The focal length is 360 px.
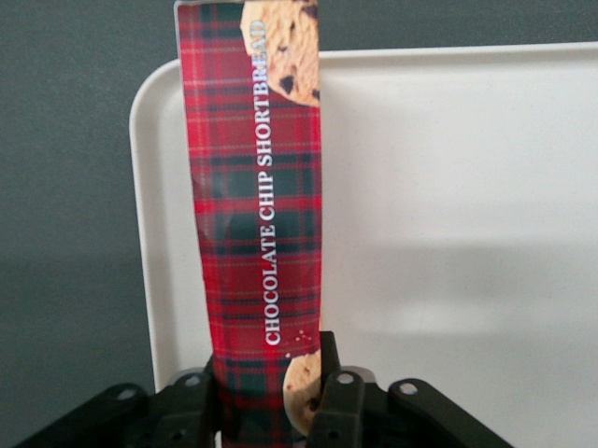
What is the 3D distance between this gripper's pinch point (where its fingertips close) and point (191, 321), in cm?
6.2

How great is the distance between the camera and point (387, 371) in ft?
0.67

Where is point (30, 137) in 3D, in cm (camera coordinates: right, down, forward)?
(-14.4, -4.8, 19.1)

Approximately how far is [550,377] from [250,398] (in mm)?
183

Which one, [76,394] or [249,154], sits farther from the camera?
[76,394]

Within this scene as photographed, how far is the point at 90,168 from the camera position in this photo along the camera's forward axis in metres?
0.19

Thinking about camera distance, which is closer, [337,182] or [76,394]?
[337,182]

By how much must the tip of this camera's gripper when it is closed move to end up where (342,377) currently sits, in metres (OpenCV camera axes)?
(0.025, -0.005, -0.048)

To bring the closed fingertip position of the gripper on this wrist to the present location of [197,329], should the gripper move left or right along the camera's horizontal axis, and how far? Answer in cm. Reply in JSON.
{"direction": "left", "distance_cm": 4.6}

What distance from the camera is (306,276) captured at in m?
0.11

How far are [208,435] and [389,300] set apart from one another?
0.12 meters

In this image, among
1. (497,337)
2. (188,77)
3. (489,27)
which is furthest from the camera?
(497,337)

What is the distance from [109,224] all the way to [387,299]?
157 mm

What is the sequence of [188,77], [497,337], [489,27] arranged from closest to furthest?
[188,77] → [489,27] → [497,337]

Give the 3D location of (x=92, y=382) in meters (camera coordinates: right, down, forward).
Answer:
(-0.122, 0.089, 0.210)

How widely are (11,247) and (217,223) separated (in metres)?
0.17

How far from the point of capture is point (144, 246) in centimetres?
18.5

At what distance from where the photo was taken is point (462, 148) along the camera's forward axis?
18.7cm

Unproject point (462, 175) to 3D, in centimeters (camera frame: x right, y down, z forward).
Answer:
(8.4, -2.8, 18.8)

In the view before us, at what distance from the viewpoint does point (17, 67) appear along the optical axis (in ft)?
0.61

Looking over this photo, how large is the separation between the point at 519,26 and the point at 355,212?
0.12m

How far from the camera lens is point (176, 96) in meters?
0.18

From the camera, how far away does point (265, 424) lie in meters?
0.12

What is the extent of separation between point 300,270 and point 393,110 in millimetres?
116

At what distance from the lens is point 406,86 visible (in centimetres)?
18.3

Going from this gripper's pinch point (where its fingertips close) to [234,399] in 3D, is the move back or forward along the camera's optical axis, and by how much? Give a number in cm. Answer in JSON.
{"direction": "back", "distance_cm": 4.7}
